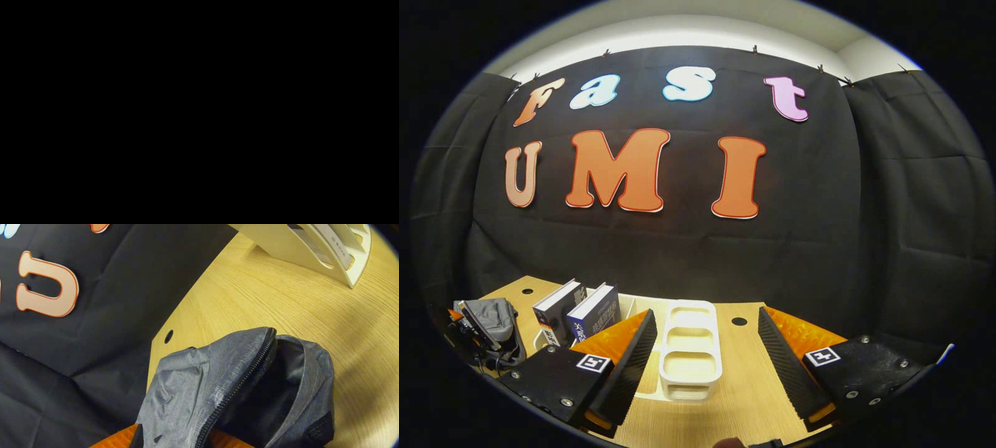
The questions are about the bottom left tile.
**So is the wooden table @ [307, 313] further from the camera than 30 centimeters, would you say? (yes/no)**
no

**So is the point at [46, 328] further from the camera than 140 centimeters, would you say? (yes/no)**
no

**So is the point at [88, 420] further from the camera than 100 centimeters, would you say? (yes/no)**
no

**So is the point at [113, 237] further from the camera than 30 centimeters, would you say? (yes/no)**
yes

